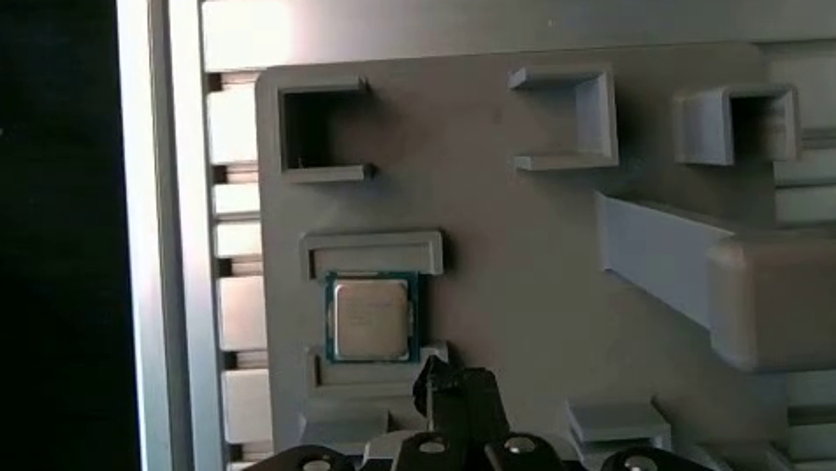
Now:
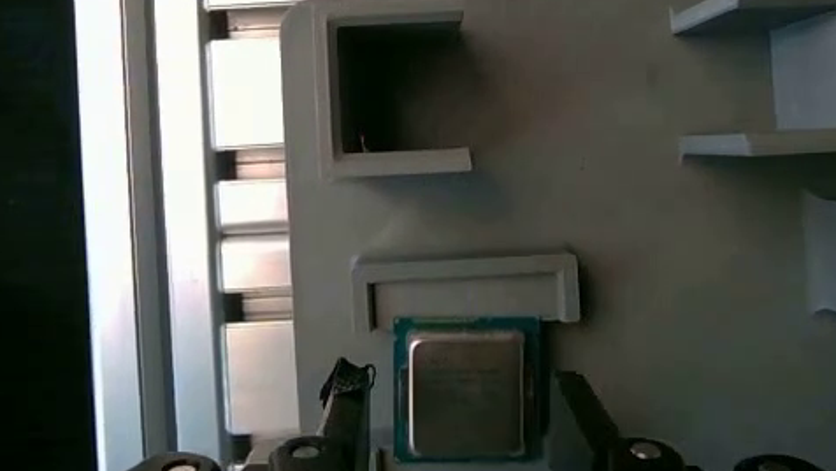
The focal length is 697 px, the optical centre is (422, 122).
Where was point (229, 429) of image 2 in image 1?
[222, 347]
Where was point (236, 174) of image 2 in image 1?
[226, 180]
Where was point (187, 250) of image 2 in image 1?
[194, 232]
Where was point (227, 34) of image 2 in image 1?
[221, 87]
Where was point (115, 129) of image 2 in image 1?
[146, 151]
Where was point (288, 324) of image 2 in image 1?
[260, 278]
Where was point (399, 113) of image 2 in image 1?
[331, 139]
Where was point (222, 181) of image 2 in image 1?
[217, 185]
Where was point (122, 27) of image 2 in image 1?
[151, 84]
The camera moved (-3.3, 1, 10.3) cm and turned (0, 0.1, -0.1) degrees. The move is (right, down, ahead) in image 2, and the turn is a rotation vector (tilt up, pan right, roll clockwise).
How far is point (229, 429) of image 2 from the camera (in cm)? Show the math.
Match in image 1: (222, 347)
Lens distortion: small
Without the rotation = (222, 347) rotated by (0, -0.1, 0.1) degrees = (220, 347)
Shift in y = 347 − 429 = -82 px
Pixels from centre = 347 − 122 = 225 px
Depth = (focal length × move down − pixels from centre × move ahead) ÷ shift = (697 × 1 − 225 × 10.3) ÷ (-82) = (697 − 2317.5) ÷ (-82) = -1620.5 ÷ (-82) = 19.8 cm
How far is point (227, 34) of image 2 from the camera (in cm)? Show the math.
Match in image 1: (221, 87)
Lens distortion: small
Without the rotation = (221, 87) rotated by (0, -0.1, 0.1) degrees = (220, 87)
Shift in y = 87 − 34 = 53 px
Pixels from centre = 87 − 122 = -35 px
Depth = (focal length × move down − pixels from centre × move ahead) ÷ shift = (697 × 1 − (-35) × 10.3) ÷ 53 = (697 − (-360.5)) ÷ 53 = 1057.5 ÷ 53 = 20.0 cm
